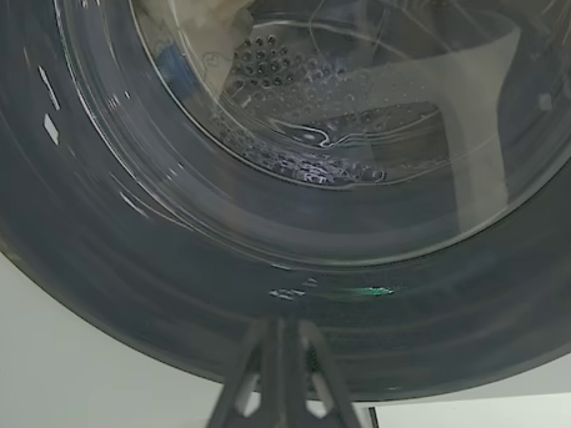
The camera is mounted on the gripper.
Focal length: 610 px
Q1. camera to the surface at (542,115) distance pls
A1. 38.3 centimeters

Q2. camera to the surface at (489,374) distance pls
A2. 36.0 centimeters

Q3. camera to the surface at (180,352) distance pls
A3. 38.4 centimeters

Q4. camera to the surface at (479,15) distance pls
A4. 38.3 centimeters

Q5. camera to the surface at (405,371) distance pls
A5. 36.8 centimeters

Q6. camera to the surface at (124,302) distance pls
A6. 38.8 centimeters

